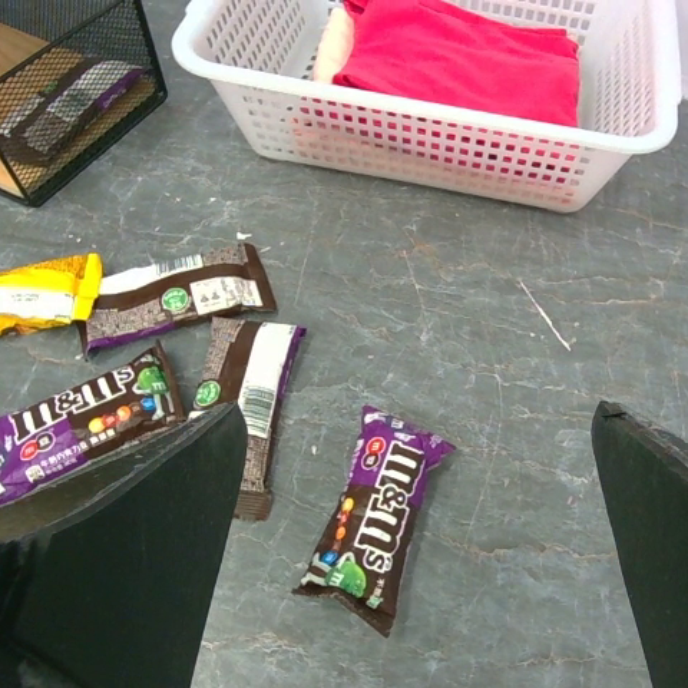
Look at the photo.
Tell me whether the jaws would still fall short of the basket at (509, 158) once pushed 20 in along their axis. No
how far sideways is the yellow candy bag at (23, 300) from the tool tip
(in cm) Should be 24.7 cm to the left.
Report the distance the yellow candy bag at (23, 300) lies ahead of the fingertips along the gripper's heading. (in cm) Still 18.1 cm.
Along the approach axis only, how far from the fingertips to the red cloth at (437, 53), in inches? Approximately 16.9 in.
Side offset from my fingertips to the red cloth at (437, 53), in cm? 1.3 cm to the right or so.
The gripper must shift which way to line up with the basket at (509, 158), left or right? Right, I think.
